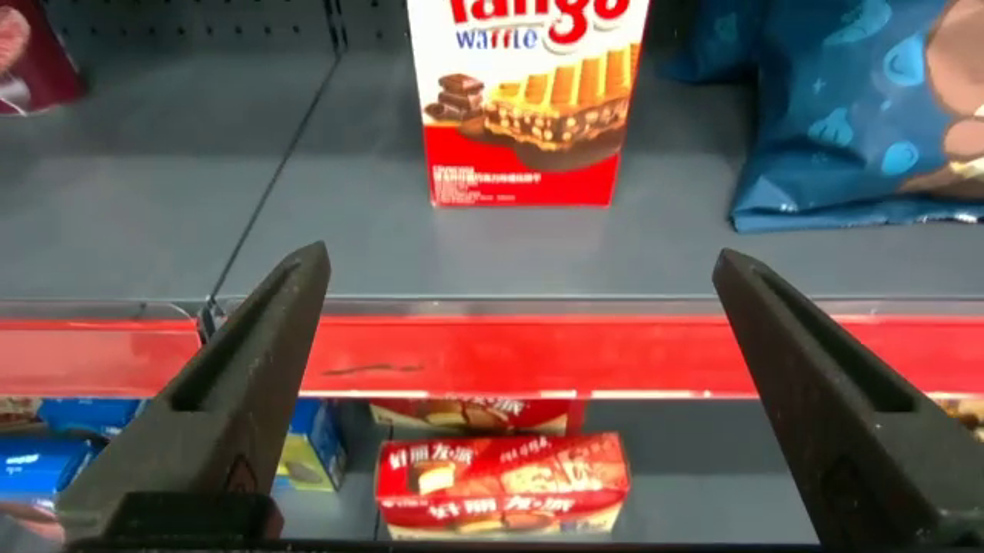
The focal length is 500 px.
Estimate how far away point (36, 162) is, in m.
0.32
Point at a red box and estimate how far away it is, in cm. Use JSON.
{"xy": [480, 489], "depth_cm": 47.6}
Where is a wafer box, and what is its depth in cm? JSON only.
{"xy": [528, 62], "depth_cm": 23.5}
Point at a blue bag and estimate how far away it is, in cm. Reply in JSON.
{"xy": [866, 158], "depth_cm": 22.9}
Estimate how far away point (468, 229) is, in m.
0.27
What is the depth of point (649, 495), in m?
0.59
